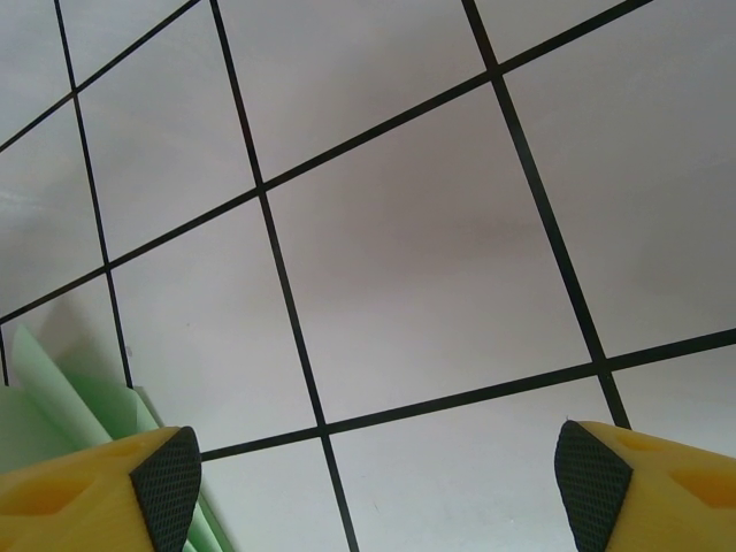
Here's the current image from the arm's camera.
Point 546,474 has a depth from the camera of 140 millimetres.
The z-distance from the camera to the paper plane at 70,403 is 235 millimetres.
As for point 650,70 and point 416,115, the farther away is point 416,115.
